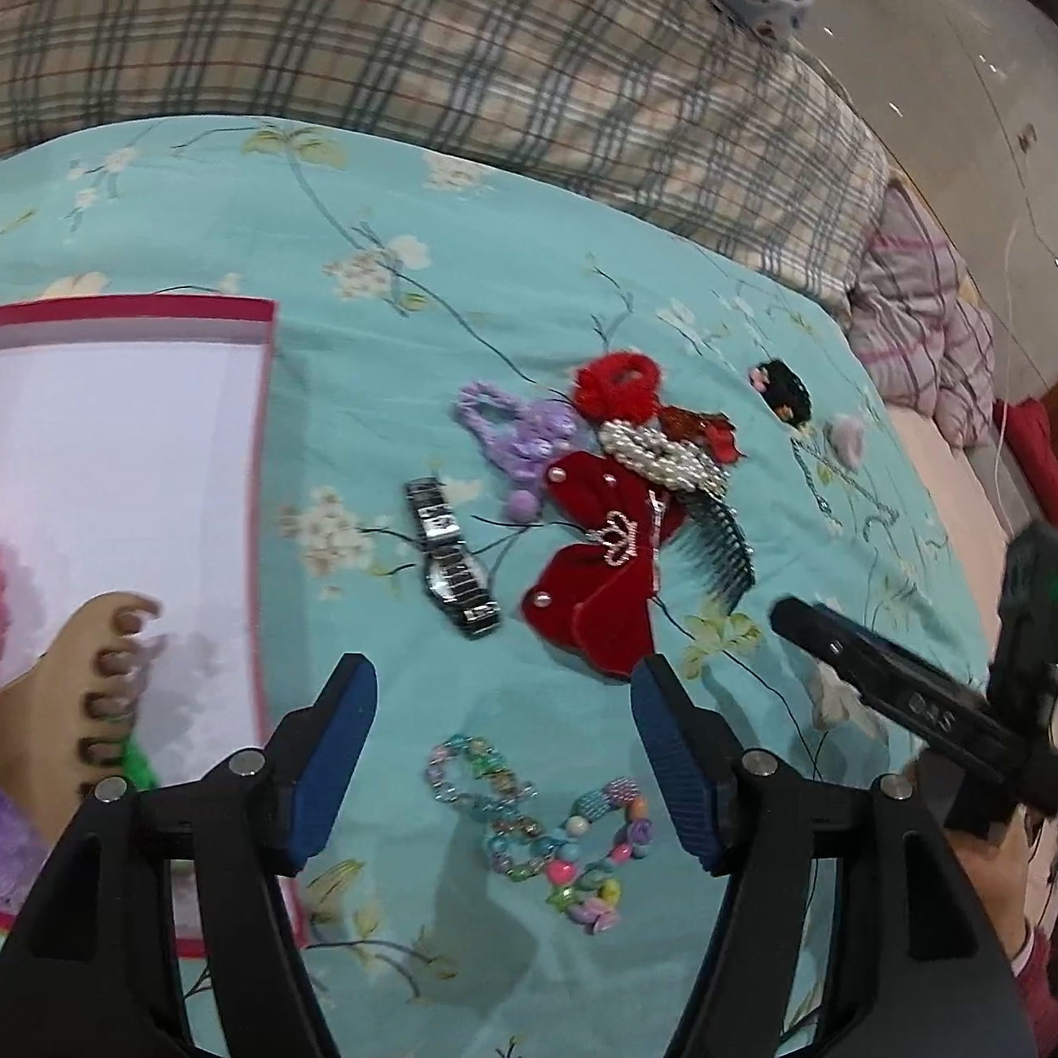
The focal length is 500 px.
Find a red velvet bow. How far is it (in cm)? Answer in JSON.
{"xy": [588, 604], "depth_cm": 22.1}
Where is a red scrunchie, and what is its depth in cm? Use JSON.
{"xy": [618, 383], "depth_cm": 29.4}
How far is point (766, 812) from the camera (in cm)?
6.2
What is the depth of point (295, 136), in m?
0.264
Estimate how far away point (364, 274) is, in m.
0.283
